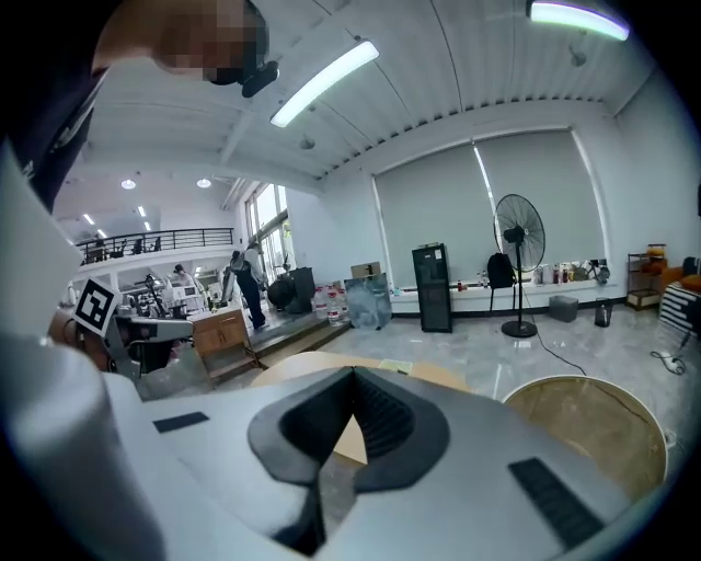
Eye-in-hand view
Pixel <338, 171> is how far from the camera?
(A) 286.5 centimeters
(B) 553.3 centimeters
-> A
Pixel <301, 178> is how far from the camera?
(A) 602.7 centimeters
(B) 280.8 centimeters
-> B
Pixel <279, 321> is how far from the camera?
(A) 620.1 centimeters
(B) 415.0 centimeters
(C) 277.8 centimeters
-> C
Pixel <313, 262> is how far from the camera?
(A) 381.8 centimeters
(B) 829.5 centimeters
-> A
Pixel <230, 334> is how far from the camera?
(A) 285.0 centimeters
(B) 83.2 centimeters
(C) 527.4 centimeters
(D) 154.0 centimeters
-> D
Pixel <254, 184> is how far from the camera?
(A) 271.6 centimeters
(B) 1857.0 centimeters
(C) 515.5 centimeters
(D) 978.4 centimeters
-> C
